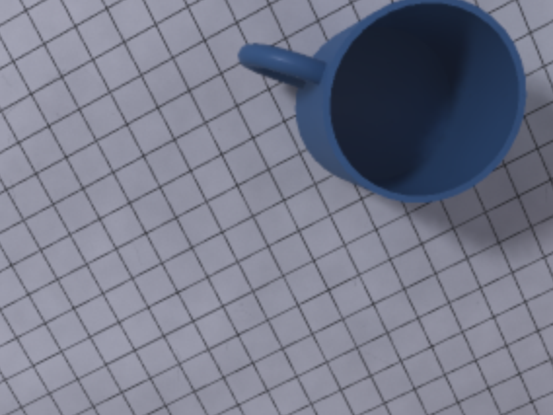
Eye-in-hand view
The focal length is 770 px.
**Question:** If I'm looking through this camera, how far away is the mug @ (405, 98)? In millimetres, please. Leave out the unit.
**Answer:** 423

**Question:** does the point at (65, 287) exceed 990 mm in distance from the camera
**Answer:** no

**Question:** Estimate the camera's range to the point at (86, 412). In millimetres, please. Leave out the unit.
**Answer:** 429

